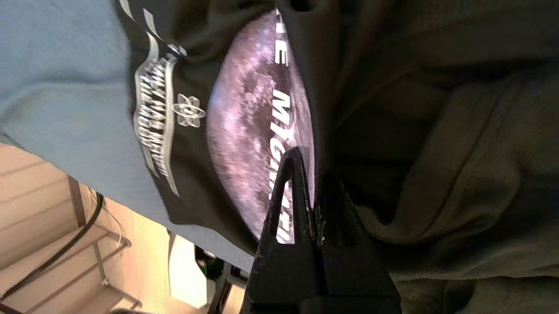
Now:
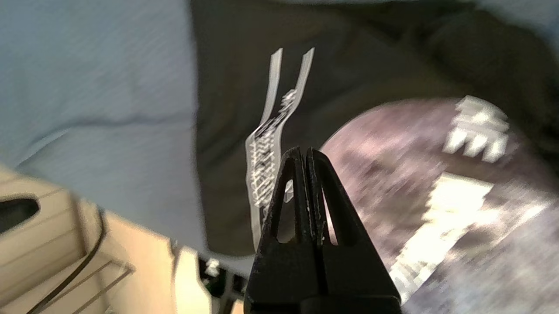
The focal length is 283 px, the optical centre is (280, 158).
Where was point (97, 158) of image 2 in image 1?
[73, 124]
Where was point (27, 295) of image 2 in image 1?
[24, 261]
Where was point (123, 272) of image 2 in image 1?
[120, 245]
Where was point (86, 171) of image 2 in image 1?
[62, 139]
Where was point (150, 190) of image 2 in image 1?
[135, 166]
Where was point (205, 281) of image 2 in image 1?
[201, 263]
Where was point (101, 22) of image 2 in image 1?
out of view
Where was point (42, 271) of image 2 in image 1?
[39, 238]
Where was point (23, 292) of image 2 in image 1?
[20, 258]
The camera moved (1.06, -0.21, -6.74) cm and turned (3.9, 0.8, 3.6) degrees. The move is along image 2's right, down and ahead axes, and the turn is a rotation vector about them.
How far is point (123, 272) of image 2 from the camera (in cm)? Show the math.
Same point in image 1: (120, 245)
Lens distortion: small
With the camera's turn undone = (120, 245) rotated by (-3.9, -0.8, -3.6) degrees = (117, 278)
Parallax in x = 117 - 123 = -6 px, too small to triangulate
Depth by eye: about 146.8 cm
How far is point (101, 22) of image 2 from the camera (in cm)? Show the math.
Same point in image 1: out of view, so can't triangulate
Depth by eye: about 29.4 cm
